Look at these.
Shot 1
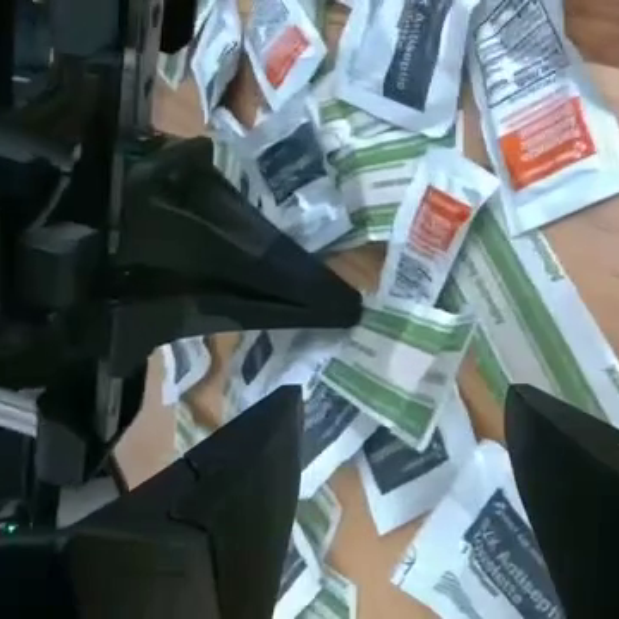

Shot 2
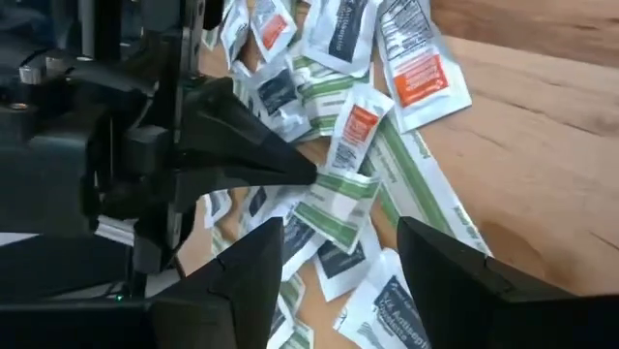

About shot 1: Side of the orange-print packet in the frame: right.
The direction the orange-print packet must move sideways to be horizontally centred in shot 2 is left.
